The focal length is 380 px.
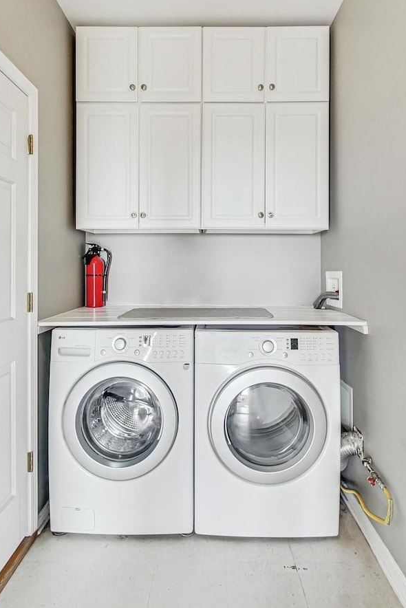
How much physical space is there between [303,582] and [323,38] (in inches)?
102

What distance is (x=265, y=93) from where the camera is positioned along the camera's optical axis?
205cm

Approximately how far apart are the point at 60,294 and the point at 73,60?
1358 millimetres

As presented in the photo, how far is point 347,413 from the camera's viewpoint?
78.2 inches

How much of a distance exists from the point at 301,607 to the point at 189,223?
68.6 inches

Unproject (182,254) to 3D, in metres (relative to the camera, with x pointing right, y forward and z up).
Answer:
(-0.13, 2.43, 0.32)

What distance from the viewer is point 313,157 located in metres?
2.08

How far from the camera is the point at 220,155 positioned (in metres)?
2.08

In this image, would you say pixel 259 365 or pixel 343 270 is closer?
pixel 259 365

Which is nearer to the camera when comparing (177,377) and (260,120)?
(177,377)

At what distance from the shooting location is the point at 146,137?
81.7 inches

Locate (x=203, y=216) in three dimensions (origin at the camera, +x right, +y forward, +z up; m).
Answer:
(0.00, 2.10, 0.48)

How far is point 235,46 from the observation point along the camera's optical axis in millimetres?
2038

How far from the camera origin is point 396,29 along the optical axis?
1398mm

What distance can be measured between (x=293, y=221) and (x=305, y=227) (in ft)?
0.25

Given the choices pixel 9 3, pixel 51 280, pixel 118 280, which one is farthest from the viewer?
pixel 118 280

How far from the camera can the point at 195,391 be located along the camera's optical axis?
1708mm

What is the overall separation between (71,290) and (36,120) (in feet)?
2.98

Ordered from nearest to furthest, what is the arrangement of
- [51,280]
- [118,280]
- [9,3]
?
[9,3], [51,280], [118,280]

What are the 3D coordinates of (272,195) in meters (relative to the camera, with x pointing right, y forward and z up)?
(0.38, 2.09, 0.60)

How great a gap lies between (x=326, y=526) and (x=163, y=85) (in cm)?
231

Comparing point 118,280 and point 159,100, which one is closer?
point 159,100

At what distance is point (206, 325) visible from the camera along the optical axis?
1.85 metres
